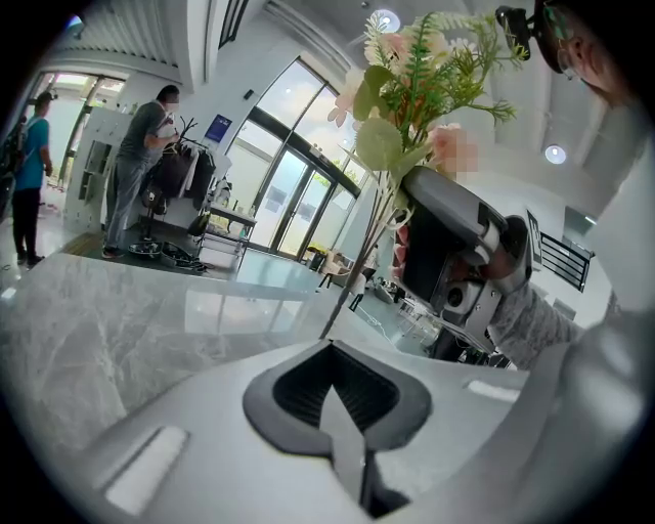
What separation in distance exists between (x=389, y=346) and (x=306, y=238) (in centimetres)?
366.5

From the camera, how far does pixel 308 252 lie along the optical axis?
4.09 metres

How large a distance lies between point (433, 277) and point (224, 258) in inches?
110.44

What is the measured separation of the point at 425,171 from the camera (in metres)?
0.11

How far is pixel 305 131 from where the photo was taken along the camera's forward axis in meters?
2.79

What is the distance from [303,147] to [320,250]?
8.390ft

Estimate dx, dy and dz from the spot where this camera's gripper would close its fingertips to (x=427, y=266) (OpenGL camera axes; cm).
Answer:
(9.4, 5.1, -3.6)

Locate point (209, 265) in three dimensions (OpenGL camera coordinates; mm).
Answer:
(-1640, -17, -1805)

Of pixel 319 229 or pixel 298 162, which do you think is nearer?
pixel 298 162

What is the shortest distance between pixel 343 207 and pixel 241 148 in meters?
2.93

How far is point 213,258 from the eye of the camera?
2058 millimetres

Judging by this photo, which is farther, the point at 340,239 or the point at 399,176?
the point at 340,239

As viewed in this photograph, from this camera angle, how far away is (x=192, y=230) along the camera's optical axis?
194.2cm

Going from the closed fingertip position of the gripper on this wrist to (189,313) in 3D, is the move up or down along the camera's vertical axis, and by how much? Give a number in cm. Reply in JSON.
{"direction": "down", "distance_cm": 6.2}

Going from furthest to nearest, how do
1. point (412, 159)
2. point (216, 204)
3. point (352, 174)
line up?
point (352, 174)
point (216, 204)
point (412, 159)

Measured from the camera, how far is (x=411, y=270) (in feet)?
0.49

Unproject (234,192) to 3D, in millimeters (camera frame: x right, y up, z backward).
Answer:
(-1848, 1398, -2595)

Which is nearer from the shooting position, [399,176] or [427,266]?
[399,176]

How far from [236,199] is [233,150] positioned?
93.6 centimetres

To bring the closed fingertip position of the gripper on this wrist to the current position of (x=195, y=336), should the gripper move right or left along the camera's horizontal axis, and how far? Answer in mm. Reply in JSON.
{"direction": "left", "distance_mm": 281}

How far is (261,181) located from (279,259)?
5.898 ft

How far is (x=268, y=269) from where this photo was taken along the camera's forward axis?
8.984ft

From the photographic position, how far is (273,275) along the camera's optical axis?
2.59 meters

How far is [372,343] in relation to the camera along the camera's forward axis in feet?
1.79

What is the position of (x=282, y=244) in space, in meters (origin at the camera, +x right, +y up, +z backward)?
(-1.143, 0.497, -3.692)

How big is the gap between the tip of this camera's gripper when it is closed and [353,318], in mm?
621

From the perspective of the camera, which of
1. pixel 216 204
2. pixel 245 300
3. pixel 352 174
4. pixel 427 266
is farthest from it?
pixel 352 174
